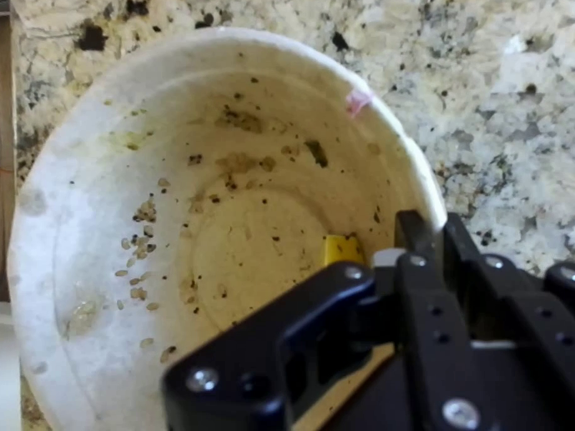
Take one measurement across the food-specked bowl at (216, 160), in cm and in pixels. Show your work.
True size ≈ 16.2 cm
Edge pixels: (17, 334), (364, 83)
Apparent size = √((364 − 17)² + (334 − 83)²) = 428 px
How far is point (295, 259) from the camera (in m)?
0.230
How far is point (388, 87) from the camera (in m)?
0.229
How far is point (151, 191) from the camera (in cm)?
21.1
